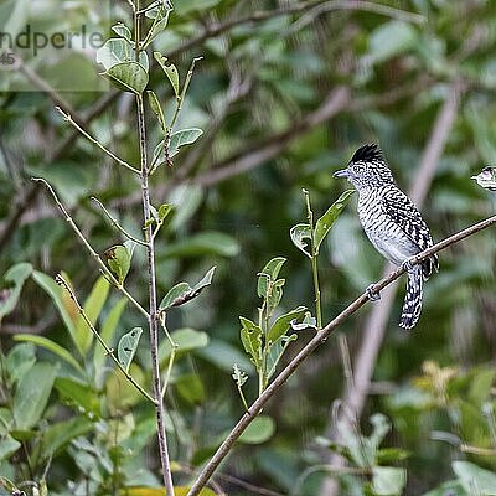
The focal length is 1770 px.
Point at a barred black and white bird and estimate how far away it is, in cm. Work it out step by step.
Pixel: (391, 225)
Edge pixels: (361, 146), (418, 319)
Apparent size = sqrt((418 - 361)^2 + (319 - 146)^2) = 182 px
Actual size ≈ 14.5 cm
Depth = focal length * actual size / apparent size = 1770 * 14.5 / 182 = 141.0 cm
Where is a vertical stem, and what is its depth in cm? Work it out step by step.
Pixel: (154, 303)
Edge pixels: (139, 94), (169, 492)
Apparent size = sqrt((169 - 139)^2 + (492 - 94)^2) = 399 px
Actual size ≈ 29.7 cm
Depth = focal length * actual size / apparent size = 1770 * 29.7 / 399 = 131.8 cm
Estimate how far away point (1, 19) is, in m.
1.934
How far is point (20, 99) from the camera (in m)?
1.971
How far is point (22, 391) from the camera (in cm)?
164.4
